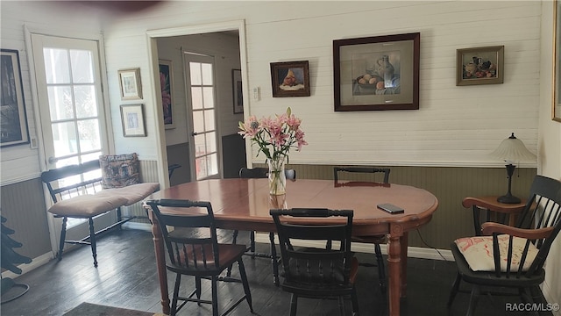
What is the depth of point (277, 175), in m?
2.719
